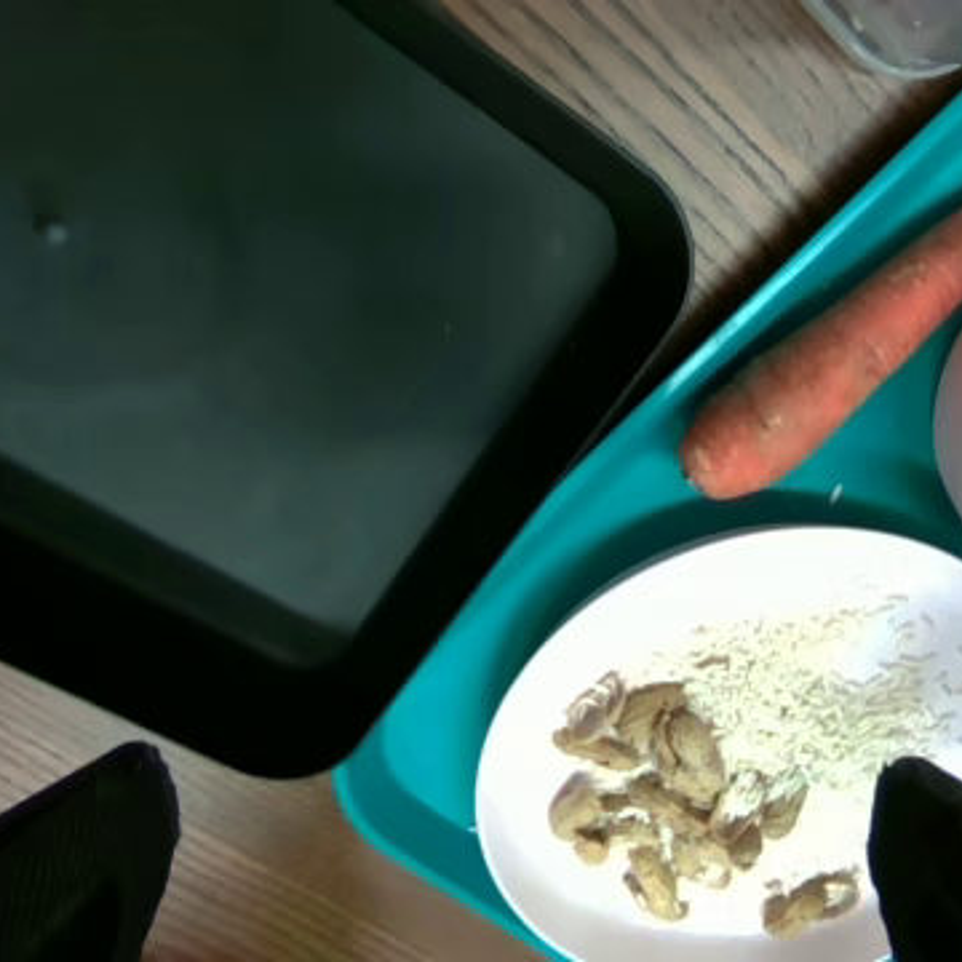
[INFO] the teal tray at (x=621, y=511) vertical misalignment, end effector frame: Down by 4.8 cm
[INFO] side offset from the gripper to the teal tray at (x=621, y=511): Right by 2.8 cm
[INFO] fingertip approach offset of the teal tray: 15.4 cm
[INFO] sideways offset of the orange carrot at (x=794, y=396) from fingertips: Right by 6.7 cm
